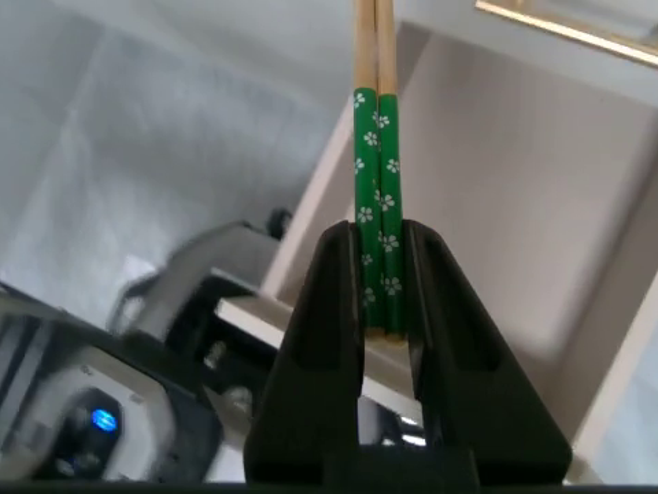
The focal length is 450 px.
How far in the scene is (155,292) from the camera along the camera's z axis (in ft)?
2.868

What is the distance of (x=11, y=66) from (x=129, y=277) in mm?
544

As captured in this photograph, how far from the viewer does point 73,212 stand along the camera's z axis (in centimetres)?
122.1

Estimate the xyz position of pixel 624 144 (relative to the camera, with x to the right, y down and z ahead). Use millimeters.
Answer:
(383, -132, 565)

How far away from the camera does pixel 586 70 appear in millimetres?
400

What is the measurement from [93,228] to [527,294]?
3.560 ft

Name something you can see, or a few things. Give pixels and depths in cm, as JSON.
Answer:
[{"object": "open drawer", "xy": [554, 206], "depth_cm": 57.3}]

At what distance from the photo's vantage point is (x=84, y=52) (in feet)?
3.817

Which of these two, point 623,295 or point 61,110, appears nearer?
point 623,295

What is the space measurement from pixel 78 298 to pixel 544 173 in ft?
3.816

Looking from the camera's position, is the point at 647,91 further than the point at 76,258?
No

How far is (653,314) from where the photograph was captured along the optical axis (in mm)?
417

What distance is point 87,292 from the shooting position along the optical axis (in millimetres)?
1207

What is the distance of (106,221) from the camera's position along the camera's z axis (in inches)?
47.02

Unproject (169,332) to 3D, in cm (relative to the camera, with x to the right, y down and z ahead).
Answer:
(-29.4, 15.8, 83.9)

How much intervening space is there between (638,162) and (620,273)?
0.531 feet

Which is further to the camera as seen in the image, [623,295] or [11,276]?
[11,276]

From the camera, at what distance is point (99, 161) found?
1203mm
